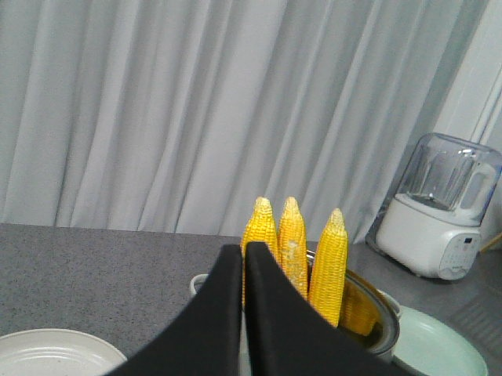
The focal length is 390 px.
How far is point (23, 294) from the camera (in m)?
0.56
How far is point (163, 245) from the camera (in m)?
0.81
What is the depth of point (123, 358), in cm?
46.1
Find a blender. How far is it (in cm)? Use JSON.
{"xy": [439, 212], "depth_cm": 98.8}
